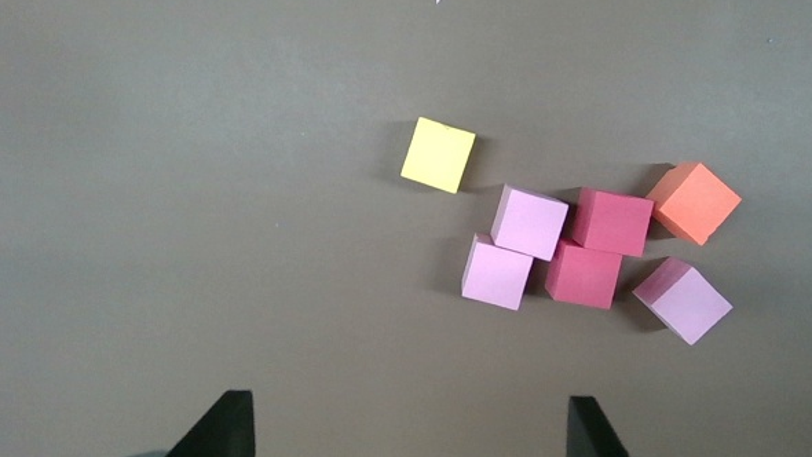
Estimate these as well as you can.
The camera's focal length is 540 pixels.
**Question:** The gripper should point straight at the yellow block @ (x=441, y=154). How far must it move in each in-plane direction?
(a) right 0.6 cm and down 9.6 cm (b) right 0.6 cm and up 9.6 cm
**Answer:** (b)

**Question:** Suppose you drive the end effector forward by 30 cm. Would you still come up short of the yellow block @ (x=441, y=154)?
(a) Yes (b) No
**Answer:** (a)

